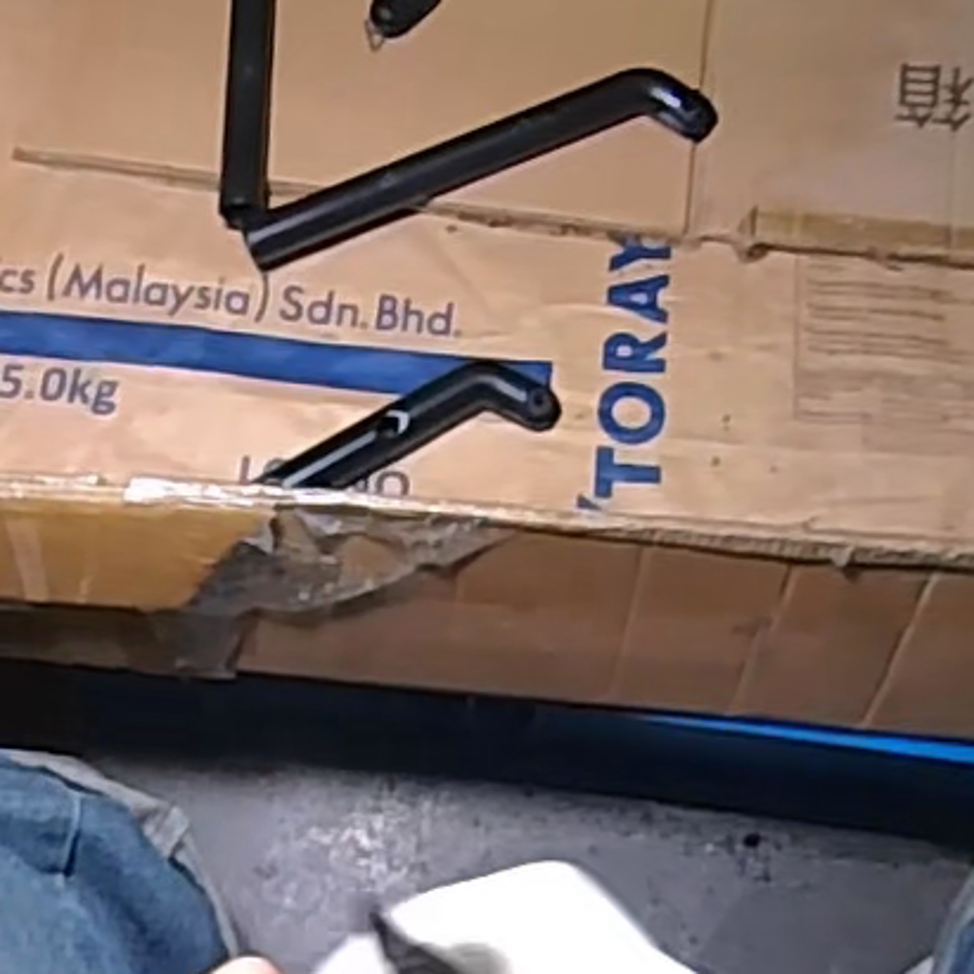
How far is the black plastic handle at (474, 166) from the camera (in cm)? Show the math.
Edge pixels: (243, 232), (706, 95)
Actual span: about 24.7 cm
Span in the image = sqrt((706 - 243)^2 + (232 - 95)^2) = 483 px
Focal length: about 1430 px
Distance = focal length * actual span / span in the image = 1430 * 24.7 / 483 = 73.1 cm
